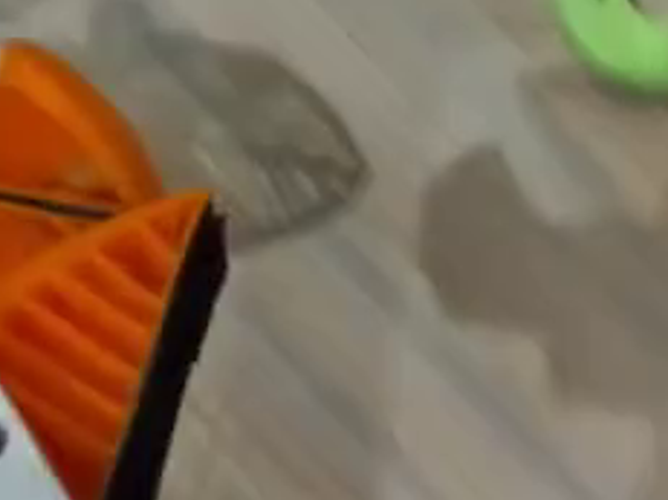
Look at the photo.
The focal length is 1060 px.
Check which of pixel (59,88) and pixel (556,62) is farther from the camera.
pixel (556,62)
Pixel (631,391) is how far from the camera, in millimetres?
416 millimeters
I need to know if pixel (345,119) is closer than 300 millimeters to the camera. (yes/no)
no
Can you tell how far pixel (455,270) is from the camera, in millimetres?
429 millimeters
Looking at this photo, what's the depth of pixel (192,452), in millimetres?
476 millimeters
Pixel (521,313) closer than 200 millimeters to the lens? (yes/no)
no
